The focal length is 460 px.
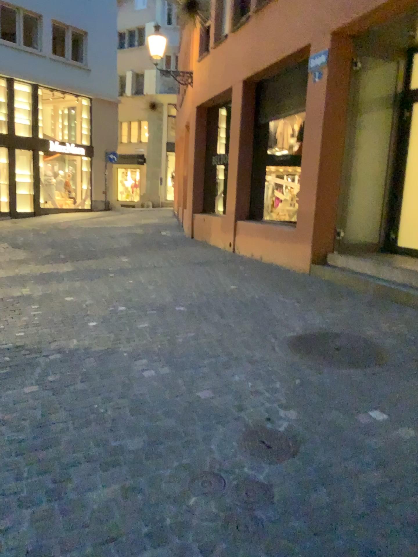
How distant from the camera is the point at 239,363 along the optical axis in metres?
3.18

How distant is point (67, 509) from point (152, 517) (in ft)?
1.10

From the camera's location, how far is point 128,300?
16.1 feet

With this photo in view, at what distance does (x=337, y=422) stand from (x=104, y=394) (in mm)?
1326

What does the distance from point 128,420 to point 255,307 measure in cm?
240

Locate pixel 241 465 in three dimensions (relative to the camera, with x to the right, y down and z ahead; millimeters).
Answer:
(150, 866, 2062)

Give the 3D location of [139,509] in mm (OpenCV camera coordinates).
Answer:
(-267, 919, 1787)

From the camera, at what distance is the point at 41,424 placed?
2.37 meters

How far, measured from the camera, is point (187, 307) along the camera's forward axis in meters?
4.62

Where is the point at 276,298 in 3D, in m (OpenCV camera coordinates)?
(0.74, 0.28, 4.98)

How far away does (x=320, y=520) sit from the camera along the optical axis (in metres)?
1.73

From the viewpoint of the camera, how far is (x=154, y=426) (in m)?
2.37

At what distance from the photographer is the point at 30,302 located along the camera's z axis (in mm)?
4895

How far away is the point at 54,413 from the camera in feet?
8.13

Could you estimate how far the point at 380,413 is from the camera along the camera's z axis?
99.0 inches

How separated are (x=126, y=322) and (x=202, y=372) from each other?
1335 mm

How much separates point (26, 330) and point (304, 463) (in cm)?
270

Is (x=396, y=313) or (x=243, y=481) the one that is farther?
(x=396, y=313)

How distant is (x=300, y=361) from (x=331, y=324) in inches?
37.1
